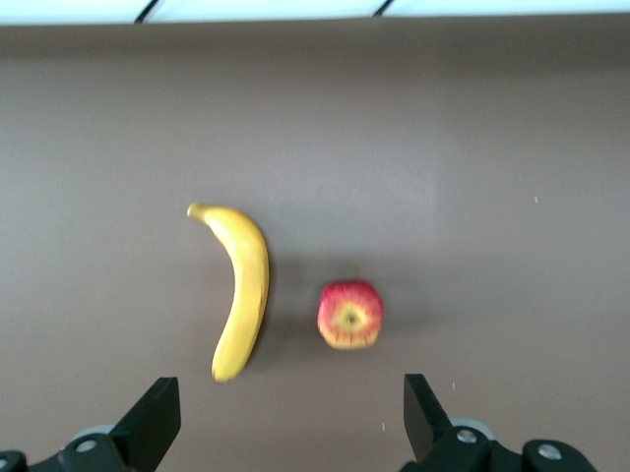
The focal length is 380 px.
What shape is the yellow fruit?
Long and curved
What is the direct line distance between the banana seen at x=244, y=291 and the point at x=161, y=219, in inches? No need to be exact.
5
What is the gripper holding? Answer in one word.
Nothing
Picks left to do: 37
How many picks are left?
There are 37 picks left to do.
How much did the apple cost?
I can't tell the apple's price from the photo.
